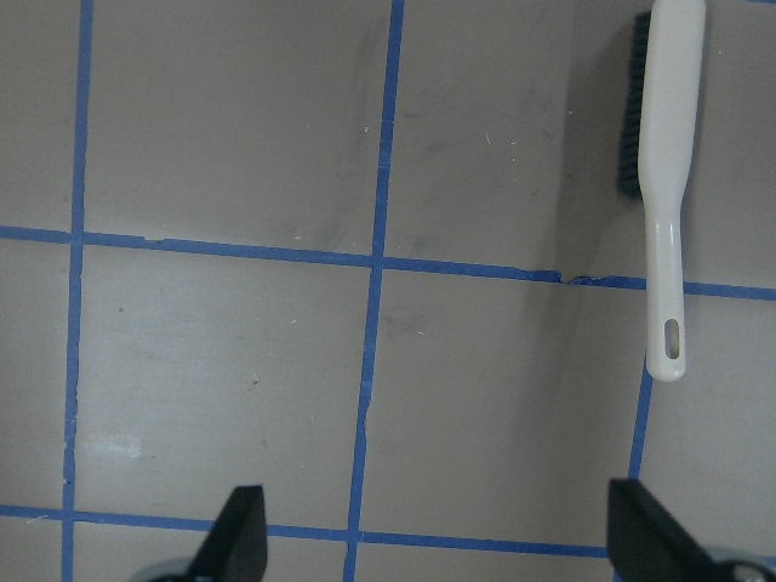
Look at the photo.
So how long's the handle at (667, 363)?

about 0.122 metres

How wide should I open the fingers to get around the handle at (667, 363)?

about 0.024 metres

